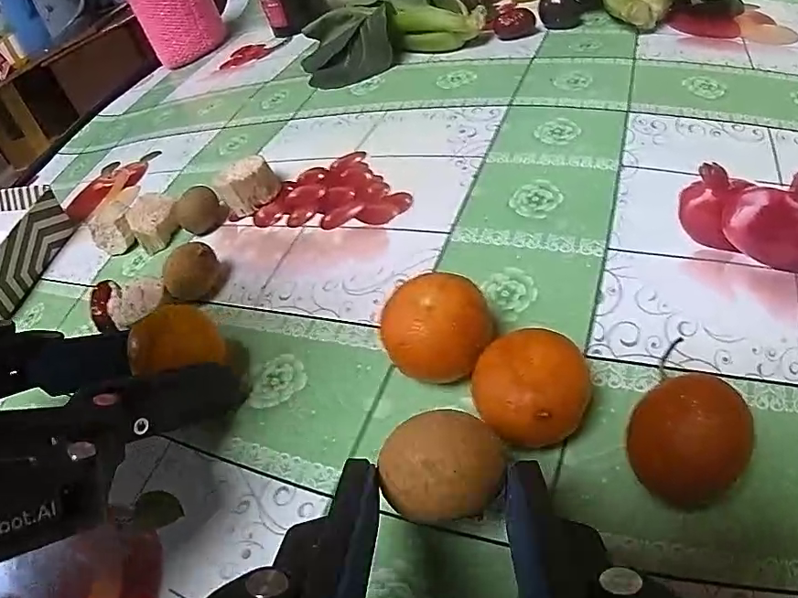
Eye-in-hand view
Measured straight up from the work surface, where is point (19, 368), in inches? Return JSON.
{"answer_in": 1.9}
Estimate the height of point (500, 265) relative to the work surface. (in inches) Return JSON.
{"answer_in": 0.0}
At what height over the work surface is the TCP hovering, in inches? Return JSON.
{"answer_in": 0.7}
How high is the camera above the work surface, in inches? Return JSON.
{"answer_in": 5.4}
